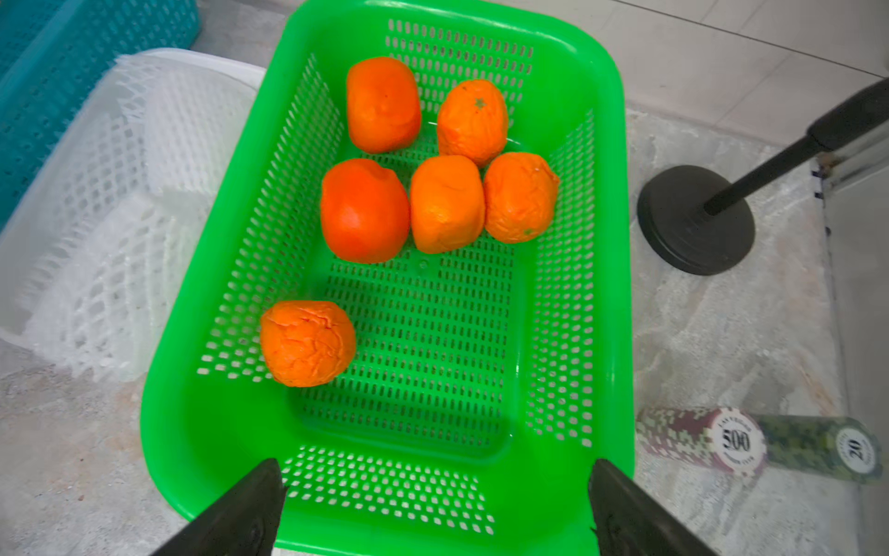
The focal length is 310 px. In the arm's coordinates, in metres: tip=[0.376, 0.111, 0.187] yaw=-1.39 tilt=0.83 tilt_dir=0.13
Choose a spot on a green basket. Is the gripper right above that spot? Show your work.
Green basket: at (436, 454)
Spot straight below the gripper: (419, 440)
Error right in the picture ≈ 0.013 m
Error up in the picture ≈ -0.010 m
Picture right, in the arm's axes = (cos(yaw), sin(yaw)) = (cos(-1.39), sin(-1.39)) = (0.180, -0.984)
Picture up, in the arm's axes = (-sin(yaw), cos(yaw)) = (0.984, 0.180)
Move = error right × picture right + error up × picture up = 0.013 × (0.180, -0.984) + (-0.010) × (0.984, 0.180) = (-0.007, -0.015) m
Goal = tip + move = (0.376, 0.111) + (-0.007, -0.015) = (0.369, 0.096) m
Length of the move = √((-0.007)² + (-0.015)²) = 0.017 m
Lined up (within 0.02 m)? 0.017 < 0.02, so yes
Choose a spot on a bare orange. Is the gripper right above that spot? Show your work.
Bare orange: at (384, 114)
Spot straight below the gripper: (419, 440)
Error right in the picture ≈ -0.038 m
Error up in the picture ≈ 0.245 m
Picture right, in the arm's axes = (cos(yaw), sin(yaw)) = (cos(-1.39), sin(-1.39)) = (0.180, -0.984)
Picture up, in the arm's axes = (-sin(yaw), cos(yaw)) = (0.984, 0.180)
Move = error right × picture right + error up × picture up = -0.038 × (0.180, -0.984) + 0.245 × (0.984, 0.180) = (0.234, 0.081) m
Goal = tip + move = (0.376, 0.111) + (0.234, 0.081) = (0.610, 0.192) m
Length of the move = √(0.234² + 0.081²) = 0.248 m
Lined up (within 0.02 m)? 0.248 ≥ 0.02, so no
